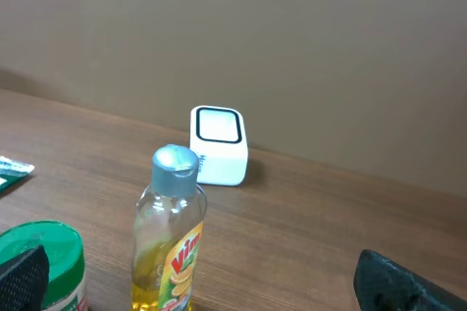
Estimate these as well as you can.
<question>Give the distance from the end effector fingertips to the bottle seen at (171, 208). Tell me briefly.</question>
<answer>roughly 4.6 inches</answer>
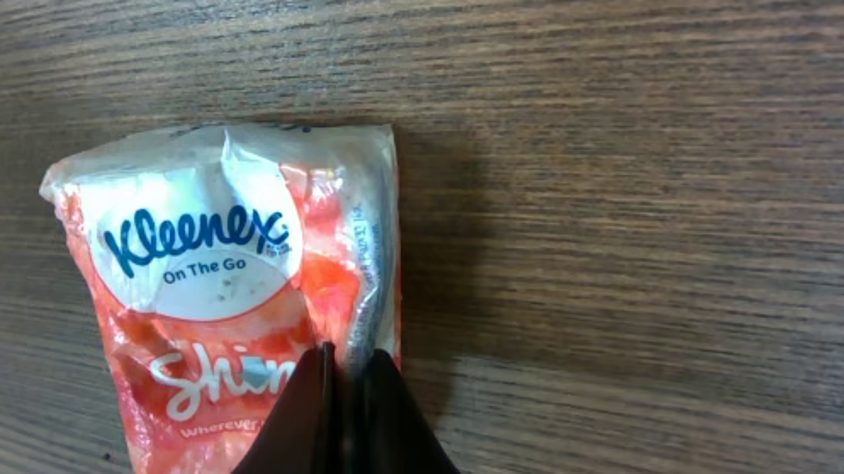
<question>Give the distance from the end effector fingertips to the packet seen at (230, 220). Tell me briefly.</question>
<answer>roughly 1.3 inches</answer>
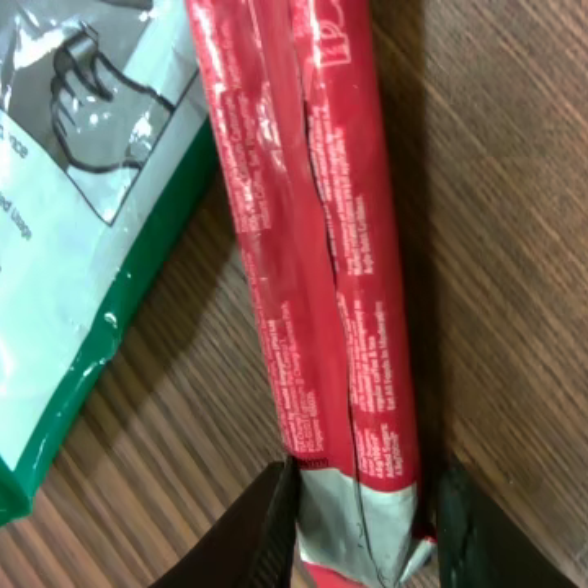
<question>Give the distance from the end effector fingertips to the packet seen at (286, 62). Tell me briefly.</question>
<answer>roughly 2.8 inches</answer>
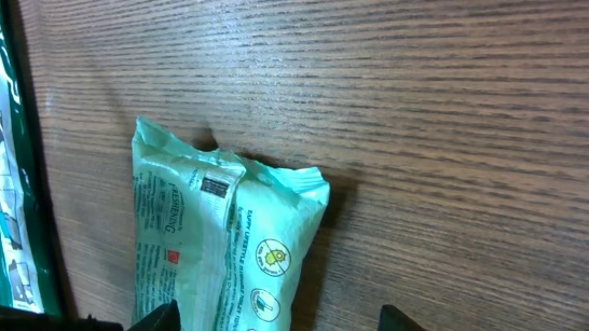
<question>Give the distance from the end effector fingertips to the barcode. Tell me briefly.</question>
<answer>roughly 1.9 inches</answer>
